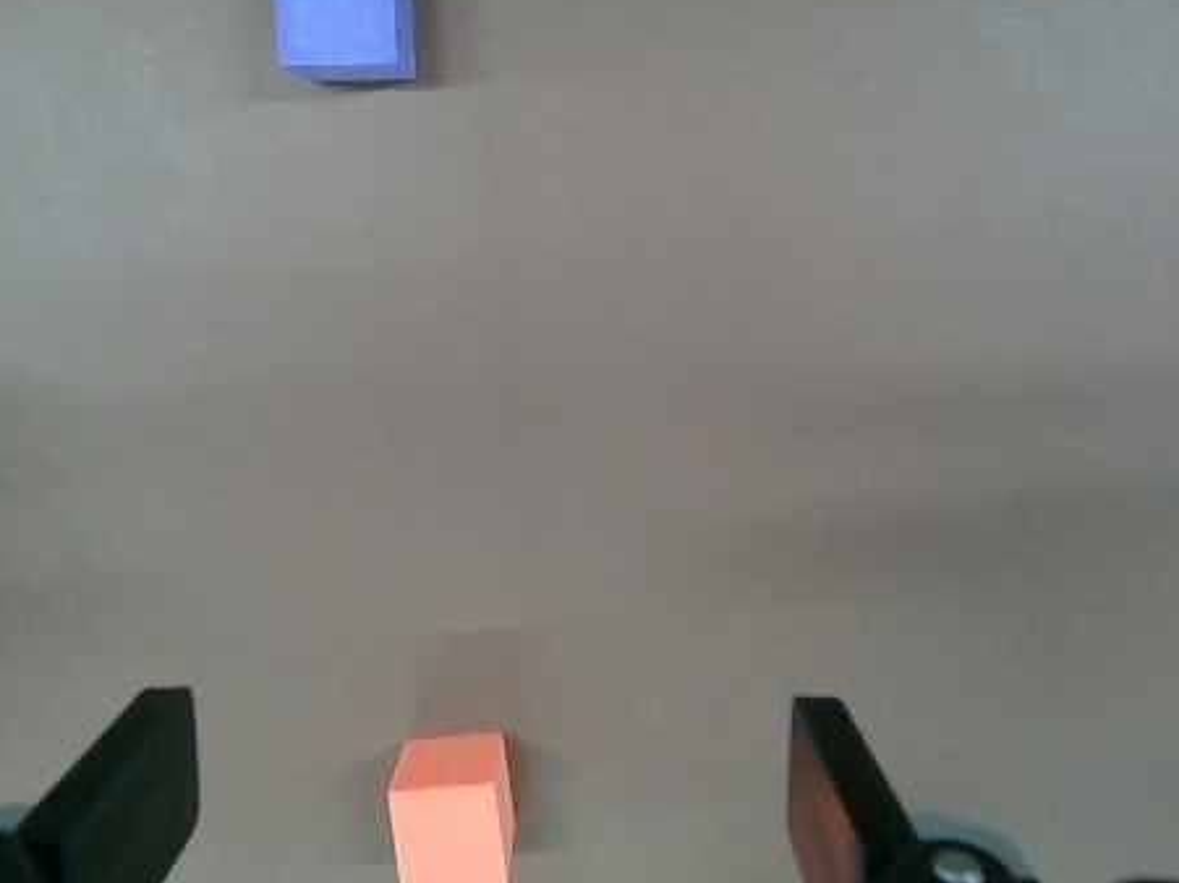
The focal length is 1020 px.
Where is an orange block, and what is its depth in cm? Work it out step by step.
Location: (448, 792)
Endpoints: (389, 819), (512, 808)
Size in pixels = √((512 - 389)² + (819 - 808)²) = 123 px
True size ≈ 6.9 cm
Depth = focal length · true size / size in pixels = 1020 · 6.9 / 123 = 57.2 cm
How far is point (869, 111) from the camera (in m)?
0.564
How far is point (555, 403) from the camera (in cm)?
58.7
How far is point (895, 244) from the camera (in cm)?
57.4
